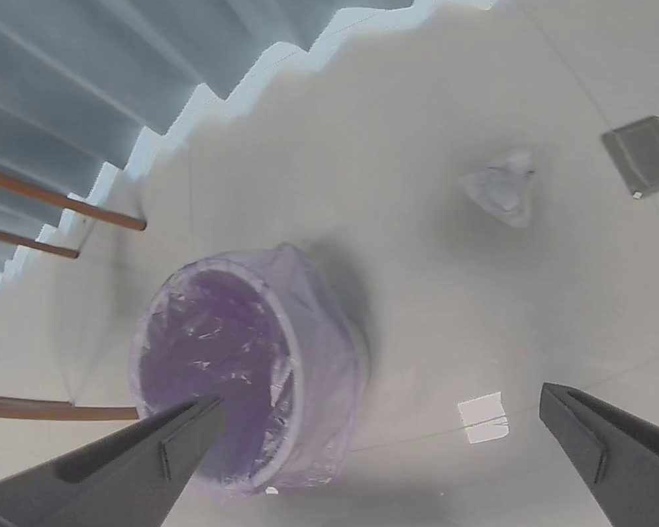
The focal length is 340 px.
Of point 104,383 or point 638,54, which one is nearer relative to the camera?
point 638,54

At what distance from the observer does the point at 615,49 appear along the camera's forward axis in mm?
398

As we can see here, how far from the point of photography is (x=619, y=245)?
36.9cm

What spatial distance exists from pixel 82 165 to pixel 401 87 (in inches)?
35.14

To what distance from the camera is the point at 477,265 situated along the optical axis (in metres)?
0.46

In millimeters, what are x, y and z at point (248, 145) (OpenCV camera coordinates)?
(-177, -245, 703)

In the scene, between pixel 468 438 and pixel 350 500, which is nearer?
pixel 468 438

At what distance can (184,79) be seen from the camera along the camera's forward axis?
29.15 inches

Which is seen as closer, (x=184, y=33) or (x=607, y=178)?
(x=607, y=178)

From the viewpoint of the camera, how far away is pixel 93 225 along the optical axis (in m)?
0.92

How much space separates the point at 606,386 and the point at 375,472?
1.134 feet

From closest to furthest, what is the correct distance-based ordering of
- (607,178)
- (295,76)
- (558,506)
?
(558,506) < (607,178) < (295,76)

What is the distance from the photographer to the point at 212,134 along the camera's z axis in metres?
0.76

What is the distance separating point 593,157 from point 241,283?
514 mm

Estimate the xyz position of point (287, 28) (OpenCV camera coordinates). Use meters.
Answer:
(-0.099, -0.466, 0.603)

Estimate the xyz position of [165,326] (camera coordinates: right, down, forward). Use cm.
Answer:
(-19.3, 7.5, 38.9)

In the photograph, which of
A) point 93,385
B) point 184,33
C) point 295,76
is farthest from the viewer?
point 93,385

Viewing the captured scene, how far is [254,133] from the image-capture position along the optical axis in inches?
27.65

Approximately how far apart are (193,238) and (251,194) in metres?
0.16

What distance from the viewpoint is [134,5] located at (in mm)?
456

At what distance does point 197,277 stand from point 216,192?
397 millimetres

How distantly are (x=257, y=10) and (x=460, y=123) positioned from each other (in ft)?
1.57

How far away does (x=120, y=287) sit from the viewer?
80.0 centimetres
